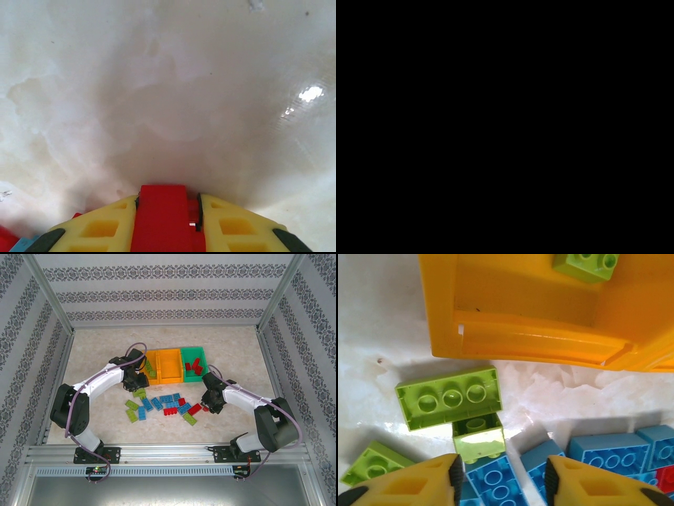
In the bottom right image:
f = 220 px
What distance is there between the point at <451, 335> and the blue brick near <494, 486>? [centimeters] The distance is about 11.8 centimeters.
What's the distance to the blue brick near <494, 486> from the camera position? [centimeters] Roughly 16.2 centimeters from the viewpoint.
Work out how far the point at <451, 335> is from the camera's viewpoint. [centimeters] Around 10.0 centimeters.
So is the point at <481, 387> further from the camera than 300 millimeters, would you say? No.
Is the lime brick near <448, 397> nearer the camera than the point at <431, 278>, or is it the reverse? The nearer one is the point at <431, 278>.
